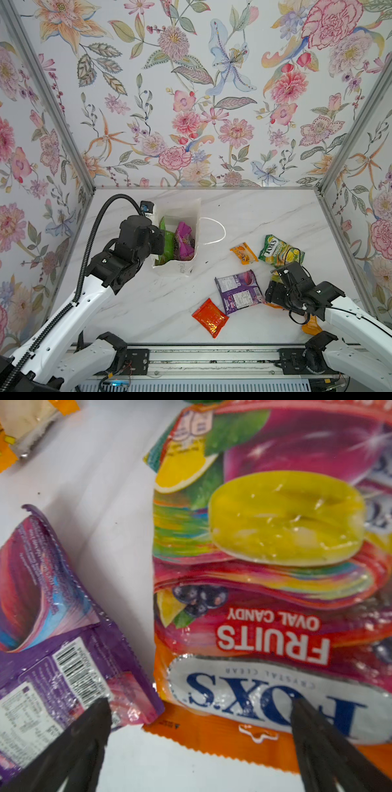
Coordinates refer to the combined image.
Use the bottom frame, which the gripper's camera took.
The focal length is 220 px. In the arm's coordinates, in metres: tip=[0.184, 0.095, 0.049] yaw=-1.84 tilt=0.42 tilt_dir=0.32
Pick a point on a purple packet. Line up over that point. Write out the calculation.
Purple packet: pixel (29, 637)
Spot straight below the gripper: (202, 694)
Error right in the picture ≈ -0.097 m
Error up in the picture ≈ 0.020 m
Picture right, in the arm's axes = (cos(yaw), sin(yaw)) = (cos(-1.84), sin(-1.84)) = (-0.266, -0.964)
Picture up, in the arm's axes = (-sin(yaw), cos(yaw)) = (0.964, -0.266)
Move = error right * picture right + error up * picture up = -0.097 * (-0.266, -0.964) + 0.020 * (0.964, -0.266) = (0.045, 0.088) m
New position = tip + move = (0.184, 0.095) + (0.045, 0.088) = (0.229, 0.183) m
Length of the move = sqrt(0.045^2 + 0.088^2) = 0.099 m
Lined up to begin with (within 0.02 m)? 0.099 >= 0.02, so no
